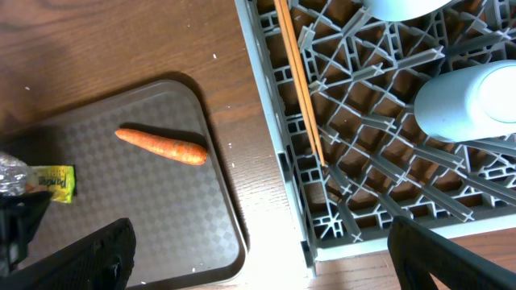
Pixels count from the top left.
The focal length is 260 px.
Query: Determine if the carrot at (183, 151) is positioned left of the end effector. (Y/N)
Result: Y
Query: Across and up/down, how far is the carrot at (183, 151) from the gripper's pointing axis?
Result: 9.8 centimeters left and 8.3 centimeters down
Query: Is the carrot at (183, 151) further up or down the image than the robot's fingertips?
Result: up
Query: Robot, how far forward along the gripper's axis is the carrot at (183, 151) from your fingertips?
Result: 24.0 centimeters
